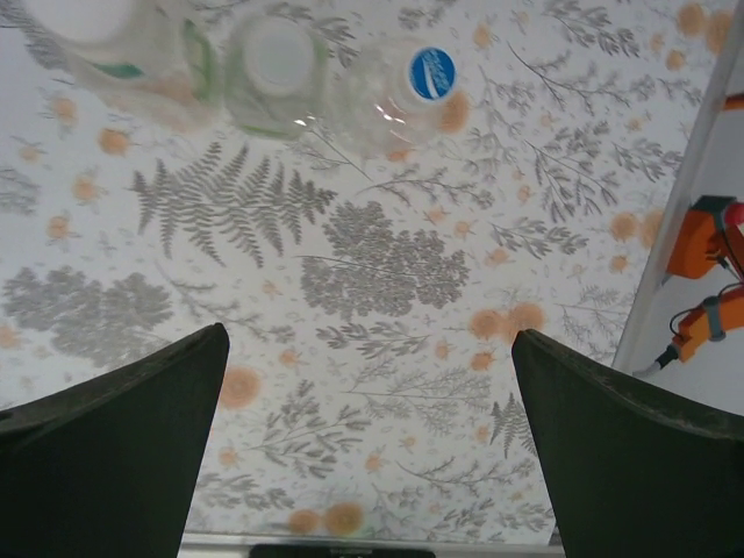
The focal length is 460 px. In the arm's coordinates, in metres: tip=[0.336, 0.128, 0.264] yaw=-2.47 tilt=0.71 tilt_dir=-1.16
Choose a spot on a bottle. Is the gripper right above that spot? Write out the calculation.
Bottle: pixel (412, 93)
Where the gripper would land: (309, 244)
Offset right in the image: about 0.040 m
Offset up in the image: about 0.094 m
Image right, in the arm's axes = (cos(yaw), sin(yaw)) = (cos(-2.47), sin(-2.47)) = (-0.783, -0.622)
Image up, in the arm's axes = (-sin(yaw), cos(yaw)) = (0.622, -0.783)
Move = offset right * image right + offset up * image up = 0.040 * (-0.783, -0.622) + 0.094 * (0.622, -0.783) = (0.027, -0.098) m
Goal = tip + move = (0.336, 0.128) + (0.027, -0.098) = (0.363, 0.030) m
Length of the move = sqrt(0.027^2 + (-0.098)^2) = 0.102 m
Lined up (within 0.02 m)? 0.102 >= 0.02, so no
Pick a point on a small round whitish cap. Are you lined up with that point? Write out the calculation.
Small round whitish cap: pixel (277, 47)
Where the gripper would land: (309, 244)
Offset right in the image: about -0.025 m
Offset up in the image: about 0.110 m
Image right, in the arm's axes = (cos(yaw), sin(yaw)) = (cos(-2.47), sin(-2.47)) = (-0.783, -0.622)
Image up, in the arm's axes = (-sin(yaw), cos(yaw)) = (0.622, -0.783)
Move = offset right * image right + offset up * image up = -0.025 * (-0.783, -0.622) + 0.110 * (0.622, -0.783) = (0.088, -0.071) m
Goal = tip + move = (0.336, 0.128) + (0.088, -0.071) = (0.424, 0.057) m
Length of the move = sqrt(0.088^2 + (-0.071)^2) = 0.113 m
Lined up (within 0.02 m)? 0.113 >= 0.02, so no
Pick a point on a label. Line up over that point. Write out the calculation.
Label: pixel (433, 66)
Where the gripper would land: (309, 244)
Offset right in the image: about 0.050 m
Offset up in the image: about 0.107 m
Image right, in the arm's axes = (cos(yaw), sin(yaw)) = (cos(-2.47), sin(-2.47)) = (-0.783, -0.622)
Image up, in the arm's axes = (-sin(yaw), cos(yaw)) = (0.622, -0.783)
Move = offset right * image right + offset up * image up = 0.050 * (-0.783, -0.622) + 0.107 * (0.622, -0.783) = (0.027, -0.115) m
Goal = tip + move = (0.336, 0.128) + (0.027, -0.115) = (0.363, 0.013) m
Length of the move = sqrt(0.027^2 + (-0.115)^2) = 0.118 m
Lined up to begin with (within 0.02 m)? 0.118 >= 0.02, so no
